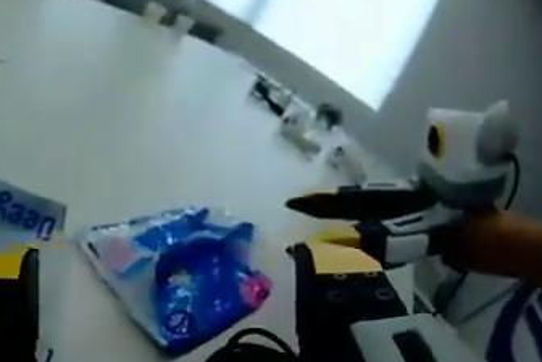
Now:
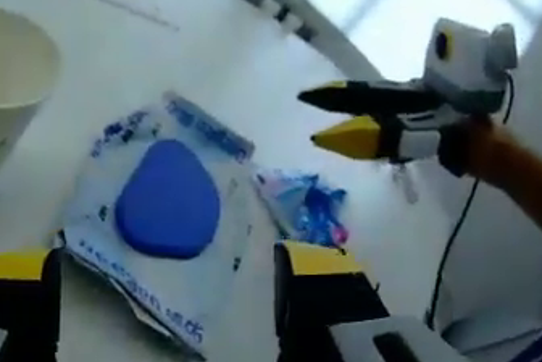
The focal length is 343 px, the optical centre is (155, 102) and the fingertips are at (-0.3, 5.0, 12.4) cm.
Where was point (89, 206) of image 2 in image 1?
out of view
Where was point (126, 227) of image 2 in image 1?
out of view
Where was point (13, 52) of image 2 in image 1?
out of view
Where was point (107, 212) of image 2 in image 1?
out of view
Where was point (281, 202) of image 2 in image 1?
[129, 280]
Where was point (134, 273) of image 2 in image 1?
out of view
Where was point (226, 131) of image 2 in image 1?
[11, 193]
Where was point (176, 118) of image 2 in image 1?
out of view
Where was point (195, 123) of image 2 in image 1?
out of view
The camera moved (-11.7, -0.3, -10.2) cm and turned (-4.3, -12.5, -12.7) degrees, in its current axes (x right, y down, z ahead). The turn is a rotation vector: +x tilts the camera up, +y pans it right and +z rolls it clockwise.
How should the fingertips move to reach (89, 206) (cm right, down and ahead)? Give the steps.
Same point in image 1: out of view, so can't triangulate
Estimated depth ≈ 18.6 cm
Right of the camera ≈ -3.7 cm
Down from the camera ≈ 5.9 cm
Offset = (right, down, depth) - fingertips = (-3.7, 5.9, 18.6) - (-0.3, 5.0, 12.4) = (-3.4, 0.9, 6.2) cm
Would the fingertips close on that exact spot? no
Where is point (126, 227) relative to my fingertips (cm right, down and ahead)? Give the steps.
Same point in image 1: out of view, so can't triangulate
Estimated depth ≈ 19.1 cm
Right of the camera ≈ -1.7 cm
Down from the camera ≈ 7.3 cm
Offset = (right, down, depth) - fingertips = (-1.7, 7.3, 19.1) - (-0.3, 5.0, 12.4) = (-1.4, 2.3, 6.7) cm
Would the fingertips close on that exact spot? no
